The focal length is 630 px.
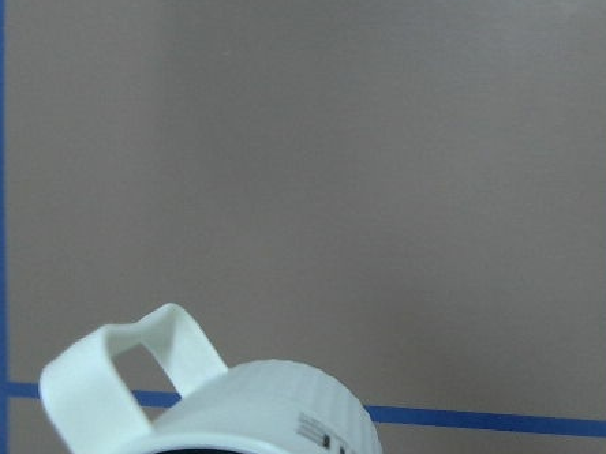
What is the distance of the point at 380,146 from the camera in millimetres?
375

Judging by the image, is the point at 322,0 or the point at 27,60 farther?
the point at 27,60

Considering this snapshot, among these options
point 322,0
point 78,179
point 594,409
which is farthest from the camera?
point 78,179

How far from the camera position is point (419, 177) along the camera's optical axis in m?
0.37

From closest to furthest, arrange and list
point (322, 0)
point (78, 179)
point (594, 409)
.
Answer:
1. point (594, 409)
2. point (322, 0)
3. point (78, 179)

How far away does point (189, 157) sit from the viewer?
40.1 centimetres

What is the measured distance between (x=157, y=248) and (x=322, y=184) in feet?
0.38

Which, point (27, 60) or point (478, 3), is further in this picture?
point (27, 60)

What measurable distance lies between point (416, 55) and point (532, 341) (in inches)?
7.13

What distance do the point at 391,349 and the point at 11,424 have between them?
26.3 cm

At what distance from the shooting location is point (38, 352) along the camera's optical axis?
16.94 inches

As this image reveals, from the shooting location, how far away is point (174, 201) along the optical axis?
405 millimetres

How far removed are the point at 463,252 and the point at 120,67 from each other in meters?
0.24

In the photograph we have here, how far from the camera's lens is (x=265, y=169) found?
0.39m

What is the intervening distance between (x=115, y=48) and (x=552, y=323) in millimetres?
318

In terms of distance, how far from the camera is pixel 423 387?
372 millimetres

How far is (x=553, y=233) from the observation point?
1.161 feet

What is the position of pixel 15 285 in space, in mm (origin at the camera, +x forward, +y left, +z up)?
(432, 192, -39)

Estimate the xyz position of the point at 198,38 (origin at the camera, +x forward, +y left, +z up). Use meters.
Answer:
(0.398, 0.065, 0.118)

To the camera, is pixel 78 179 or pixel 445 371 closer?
pixel 445 371

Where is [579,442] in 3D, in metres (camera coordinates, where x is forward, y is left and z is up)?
(0.354, -0.160, -0.125)

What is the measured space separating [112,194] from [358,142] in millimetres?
162

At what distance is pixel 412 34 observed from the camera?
14.58 inches
